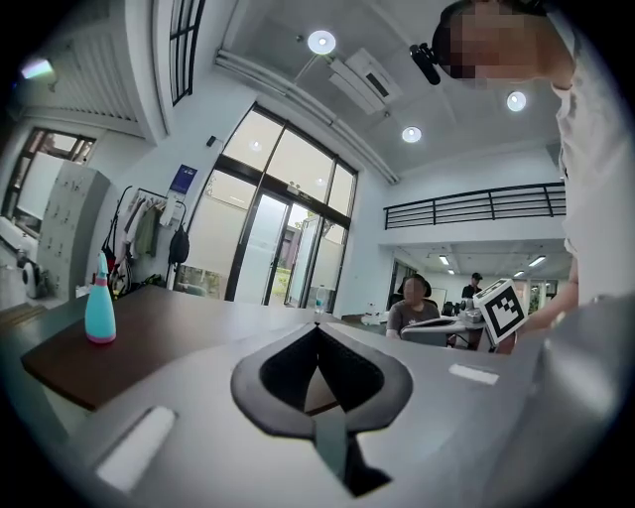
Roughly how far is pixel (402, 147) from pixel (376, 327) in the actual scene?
5.35 m.

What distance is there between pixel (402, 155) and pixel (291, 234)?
4.32 m.

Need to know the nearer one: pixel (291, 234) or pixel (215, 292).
Pixel (215, 292).

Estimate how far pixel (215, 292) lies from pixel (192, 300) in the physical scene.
2.09 m.

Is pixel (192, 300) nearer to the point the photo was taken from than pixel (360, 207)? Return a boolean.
True

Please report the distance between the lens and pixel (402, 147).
3.73 m.

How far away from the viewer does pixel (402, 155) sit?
3.97 m.

